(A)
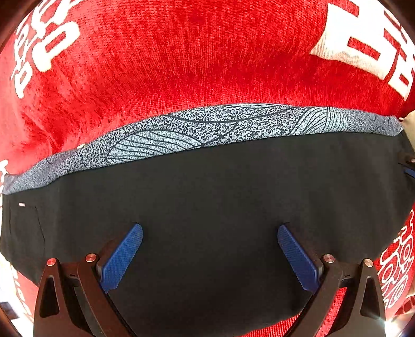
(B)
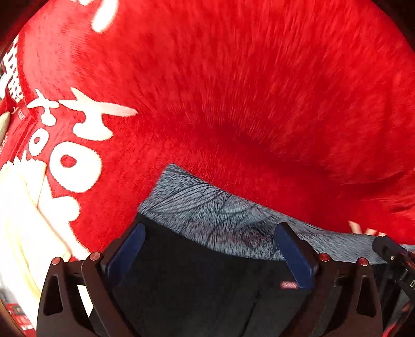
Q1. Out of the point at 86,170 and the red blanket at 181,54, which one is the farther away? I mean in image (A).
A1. the point at 86,170

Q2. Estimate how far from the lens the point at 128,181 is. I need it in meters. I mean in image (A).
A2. 0.128 m

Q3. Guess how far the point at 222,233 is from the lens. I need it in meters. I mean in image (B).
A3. 0.122 m

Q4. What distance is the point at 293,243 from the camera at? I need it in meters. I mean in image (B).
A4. 0.080 m

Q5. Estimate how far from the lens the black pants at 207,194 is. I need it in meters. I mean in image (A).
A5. 0.122 m

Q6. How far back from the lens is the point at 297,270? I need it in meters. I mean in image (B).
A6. 0.069 m

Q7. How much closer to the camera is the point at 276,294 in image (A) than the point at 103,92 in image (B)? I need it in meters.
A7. 0.042 m

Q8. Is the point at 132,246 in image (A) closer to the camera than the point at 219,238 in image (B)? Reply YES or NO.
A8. YES

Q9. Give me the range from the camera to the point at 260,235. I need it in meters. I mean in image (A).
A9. 0.109 m

